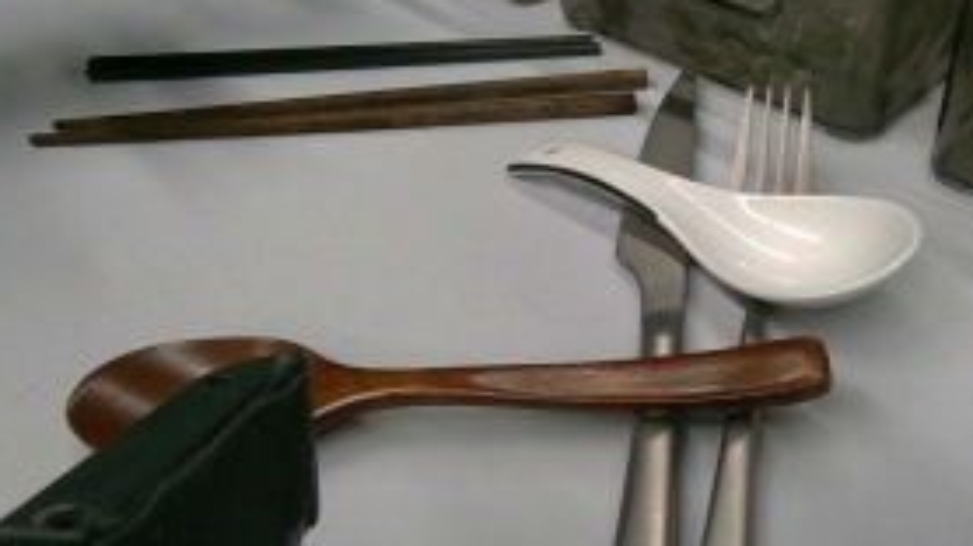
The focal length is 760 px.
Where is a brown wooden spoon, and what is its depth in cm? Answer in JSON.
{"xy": [757, 376], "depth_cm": 16.0}
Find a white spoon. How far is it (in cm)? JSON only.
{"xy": [799, 250], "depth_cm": 18.8}
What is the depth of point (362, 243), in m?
0.237
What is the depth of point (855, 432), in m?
0.167
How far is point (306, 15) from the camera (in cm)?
36.1
